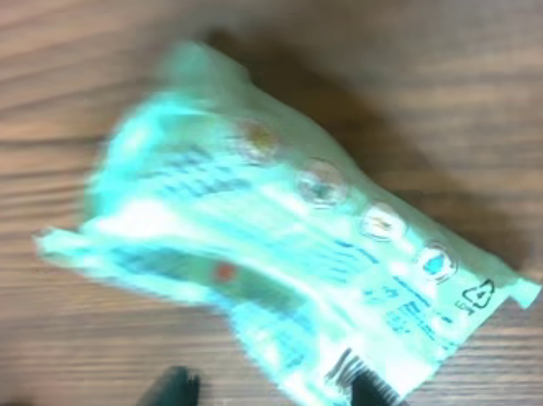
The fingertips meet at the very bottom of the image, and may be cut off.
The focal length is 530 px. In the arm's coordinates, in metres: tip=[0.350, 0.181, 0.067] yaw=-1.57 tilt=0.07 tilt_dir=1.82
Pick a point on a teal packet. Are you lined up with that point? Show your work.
Teal packet: pixel (278, 261)
Spot straight below the gripper: (301, 259)
Gap right in the picture ≈ -0.006 m
Gap up in the picture ≈ -0.001 m
Picture right, in the arm's axes = (cos(yaw), sin(yaw)) = (cos(-1.57), sin(-1.57)) = (0.001, -1.000)
Picture up, in the arm's axes = (-sin(yaw), cos(yaw)) = (1.000, 0.001)
Move = gap right × picture right + gap up × picture up = -0.006 × (0.001, -1.000) + (-0.001) × (1.000, 0.001) = (-0.001, 0.006) m
New position = tip + move = (0.350, 0.181) + (-0.001, 0.006) = (0.349, 0.187) m
Length of the move = √((-0.001)² + 0.006²) = 0.006 m
Lined up (within 0.02 m)? 0.006 < 0.02, so yes
